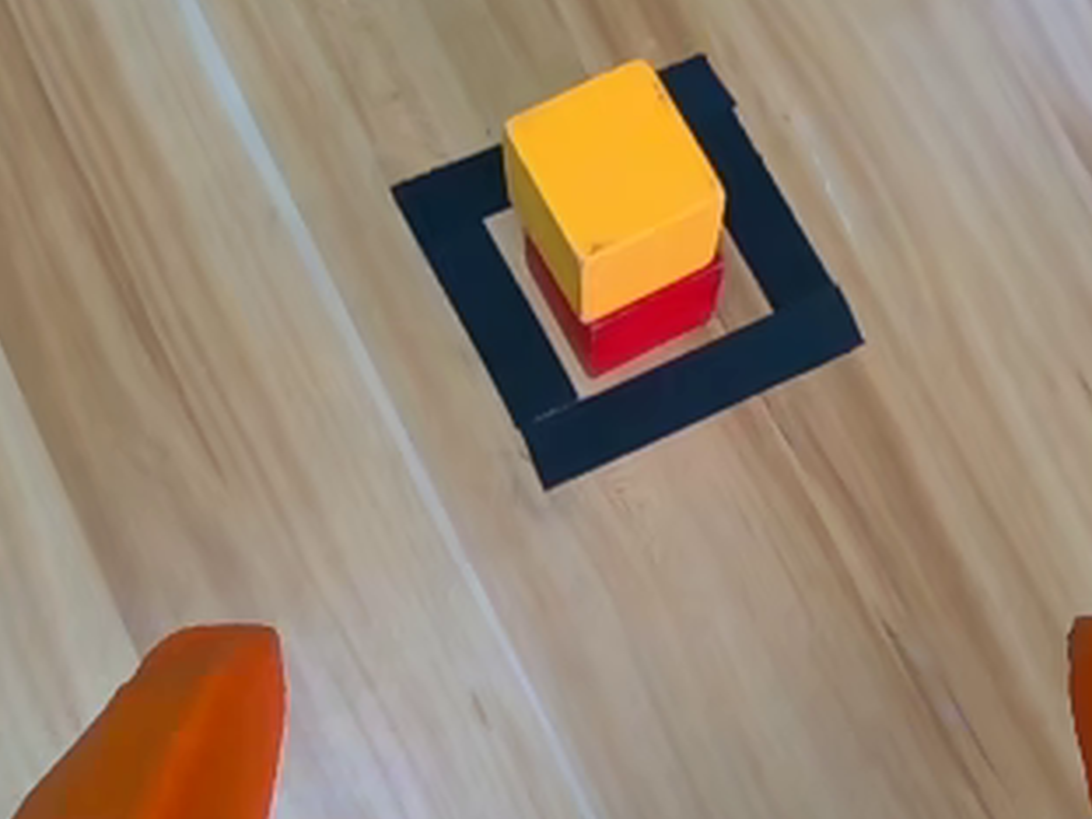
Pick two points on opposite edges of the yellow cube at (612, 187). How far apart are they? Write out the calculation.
Real size: about 5.1 cm
Endpoints: (565, 92), (662, 286)
Apparent size = sqrt((662 - 565)^2 + (286 - 92)^2) = 217 px
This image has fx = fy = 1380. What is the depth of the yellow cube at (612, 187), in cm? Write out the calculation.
Depth = focal length * real size / apparent size = 1380 * 5.1 / 217 = 32.4 cm
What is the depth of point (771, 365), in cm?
39.4
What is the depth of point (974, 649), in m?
0.38
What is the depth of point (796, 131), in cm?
40.8
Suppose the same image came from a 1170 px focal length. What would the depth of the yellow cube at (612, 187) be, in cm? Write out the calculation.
Depth = focal length * real size / apparent size = 1170 * 5.1 / 217 = 27.5 cm
